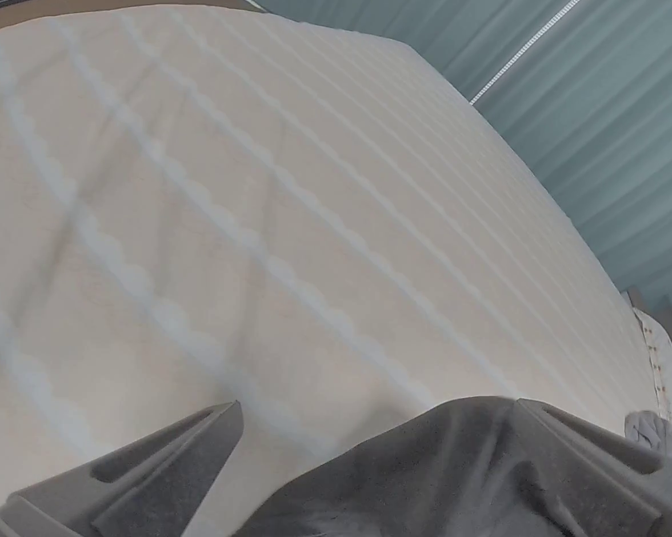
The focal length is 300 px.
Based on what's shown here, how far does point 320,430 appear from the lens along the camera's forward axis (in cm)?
16.7

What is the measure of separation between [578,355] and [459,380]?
34.5cm

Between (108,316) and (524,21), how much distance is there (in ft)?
4.963

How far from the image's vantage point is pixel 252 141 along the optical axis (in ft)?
0.843

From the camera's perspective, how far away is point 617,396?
1.381 feet

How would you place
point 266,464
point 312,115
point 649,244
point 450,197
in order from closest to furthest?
point 266,464 < point 312,115 < point 450,197 < point 649,244

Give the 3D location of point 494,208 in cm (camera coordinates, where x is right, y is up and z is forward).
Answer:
(28.6, 11.0, 48.2)

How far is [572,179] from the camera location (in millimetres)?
1064

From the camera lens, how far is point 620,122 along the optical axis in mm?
810

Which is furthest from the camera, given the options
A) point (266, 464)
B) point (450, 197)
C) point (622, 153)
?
point (622, 153)

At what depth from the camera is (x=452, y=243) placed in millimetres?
342

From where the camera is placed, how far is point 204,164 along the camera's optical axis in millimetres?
219

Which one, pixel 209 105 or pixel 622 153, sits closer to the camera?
pixel 209 105

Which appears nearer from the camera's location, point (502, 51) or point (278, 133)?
point (278, 133)

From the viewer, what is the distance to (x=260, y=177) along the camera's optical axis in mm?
241

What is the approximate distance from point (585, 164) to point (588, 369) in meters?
1.111

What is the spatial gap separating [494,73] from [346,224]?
1.285 meters

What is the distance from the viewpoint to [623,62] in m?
0.677

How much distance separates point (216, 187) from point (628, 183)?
160.0 cm

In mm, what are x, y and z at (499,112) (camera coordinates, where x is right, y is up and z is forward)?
(716, 706, 1098)

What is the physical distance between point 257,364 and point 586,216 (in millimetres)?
1592

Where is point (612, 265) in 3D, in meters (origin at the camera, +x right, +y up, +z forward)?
(1.439, 0.008, 1.141)

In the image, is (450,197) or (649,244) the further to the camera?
(649,244)
